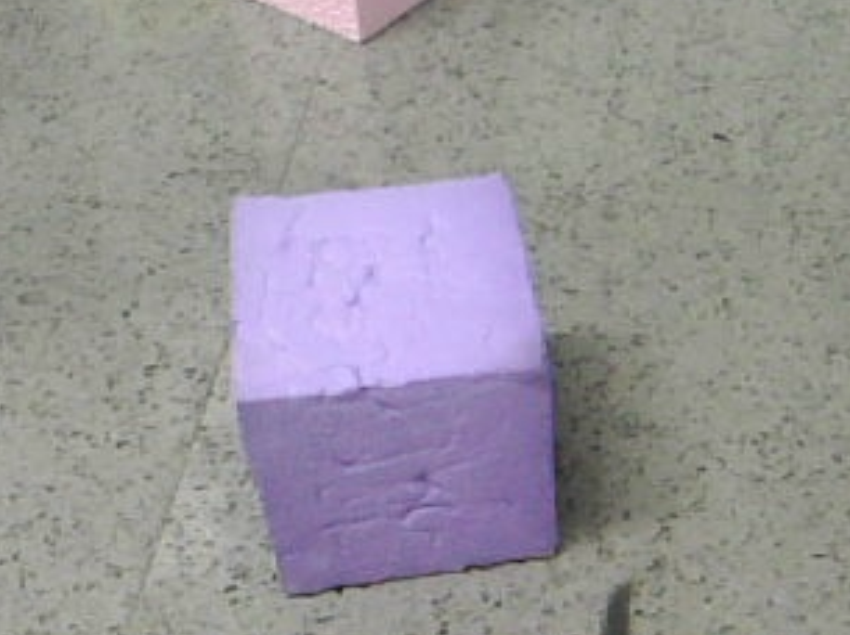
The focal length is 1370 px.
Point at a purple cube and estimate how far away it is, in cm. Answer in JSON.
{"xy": [391, 369], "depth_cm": 25.4}
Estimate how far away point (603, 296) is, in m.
0.352
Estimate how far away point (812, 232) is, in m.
0.367
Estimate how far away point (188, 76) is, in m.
0.424
